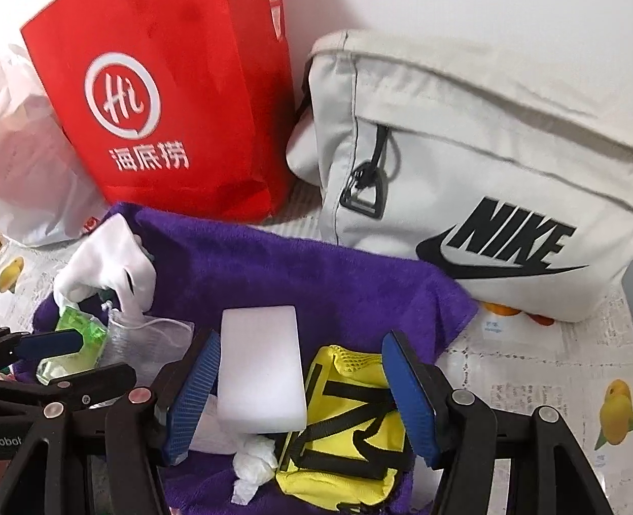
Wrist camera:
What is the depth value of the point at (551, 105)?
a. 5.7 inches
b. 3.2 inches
a
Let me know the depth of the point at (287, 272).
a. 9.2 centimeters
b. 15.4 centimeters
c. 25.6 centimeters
c
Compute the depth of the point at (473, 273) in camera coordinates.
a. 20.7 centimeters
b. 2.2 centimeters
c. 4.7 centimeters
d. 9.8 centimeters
a
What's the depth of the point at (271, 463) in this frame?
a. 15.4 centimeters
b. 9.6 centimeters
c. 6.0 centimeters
a
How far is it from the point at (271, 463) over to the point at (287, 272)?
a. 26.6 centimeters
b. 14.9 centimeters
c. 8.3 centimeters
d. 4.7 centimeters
b
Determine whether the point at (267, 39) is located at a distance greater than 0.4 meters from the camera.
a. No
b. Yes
a
